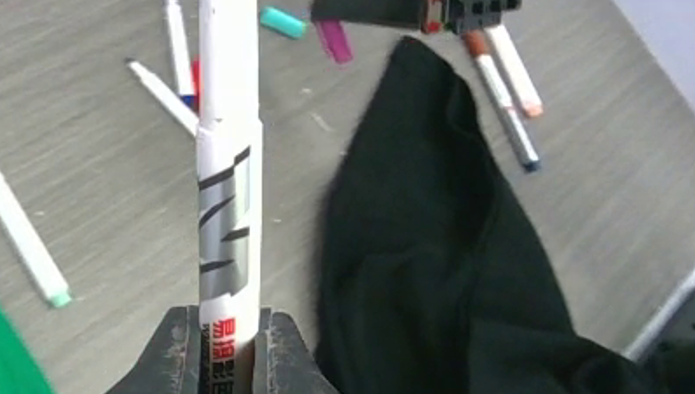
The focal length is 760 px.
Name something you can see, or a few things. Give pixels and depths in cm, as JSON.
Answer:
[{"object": "white pen", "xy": [226, 131], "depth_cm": 11.2}]

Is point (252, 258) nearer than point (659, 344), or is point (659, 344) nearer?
point (252, 258)

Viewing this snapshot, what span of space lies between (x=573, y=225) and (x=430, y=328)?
0.194 metres

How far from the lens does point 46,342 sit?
1.222 feet

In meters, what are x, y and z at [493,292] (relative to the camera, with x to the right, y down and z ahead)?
(0.094, 0.064, 0.518)

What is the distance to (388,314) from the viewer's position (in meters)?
0.476

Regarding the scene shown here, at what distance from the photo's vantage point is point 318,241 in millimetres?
486

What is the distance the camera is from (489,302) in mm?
515

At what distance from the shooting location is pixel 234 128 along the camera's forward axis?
0.113 metres

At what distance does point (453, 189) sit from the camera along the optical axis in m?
0.544

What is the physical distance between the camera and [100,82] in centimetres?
44.5

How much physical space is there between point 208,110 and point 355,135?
0.422 m

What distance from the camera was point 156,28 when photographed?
481mm

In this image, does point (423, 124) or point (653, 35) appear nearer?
point (423, 124)

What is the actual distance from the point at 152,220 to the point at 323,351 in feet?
0.419

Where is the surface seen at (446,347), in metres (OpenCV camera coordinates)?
(0.059, 0.093, 0.475)

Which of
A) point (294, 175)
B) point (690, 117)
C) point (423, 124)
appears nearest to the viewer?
point (294, 175)

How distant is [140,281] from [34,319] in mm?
63
